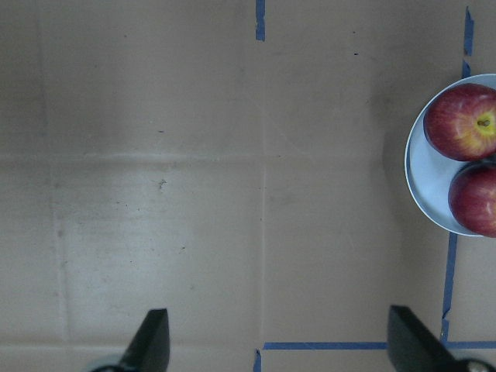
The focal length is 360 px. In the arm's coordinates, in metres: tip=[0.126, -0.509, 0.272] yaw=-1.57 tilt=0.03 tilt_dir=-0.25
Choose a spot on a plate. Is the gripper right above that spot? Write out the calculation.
Plate: at (429, 170)
Spot straight below the gripper: (260, 218)
Offset right in the picture ≈ 0.196 m
Offset up in the picture ≈ 0.053 m
Picture right, in the arm's axes = (cos(yaw), sin(yaw)) = (cos(-1.57), sin(-1.57)) = (0.001, -1.000)
Picture up, in the arm's axes = (-sin(yaw), cos(yaw)) = (1.000, 0.001)
Move = offset right × picture right + offset up × picture up = 0.196 × (0.001, -1.000) + 0.053 × (1.000, 0.001) = (0.053, -0.196) m
New position = tip + move = (0.126, -0.509) + (0.053, -0.196) = (0.179, -0.705) m
Distance to move = √(0.053² + (-0.196)²) = 0.203 m
Lined up (within 0.02 m)? 0.203 ≥ 0.02, so no
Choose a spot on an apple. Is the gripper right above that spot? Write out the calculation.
Apple: at (460, 116)
Spot straight below the gripper: (260, 218)
Offset right in the picture ≈ 0.193 m
Offset up in the picture ≈ 0.107 m
Picture right, in the arm's axes = (cos(yaw), sin(yaw)) = (cos(-1.57), sin(-1.57)) = (0.001, -1.000)
Picture up, in the arm's axes = (-sin(yaw), cos(yaw)) = (1.000, 0.001)
Move = offset right × picture right + offset up × picture up = 0.193 × (0.001, -1.000) + 0.107 × (1.000, 0.001) = (0.107, -0.193) m
New position = tip + move = (0.126, -0.509) + (0.107, -0.193) = (0.233, -0.702) m
Distance to move = √(0.107² + (-0.193)²) = 0.221 m
Lined up (within 0.02 m)? 0.221 ≥ 0.02, so no
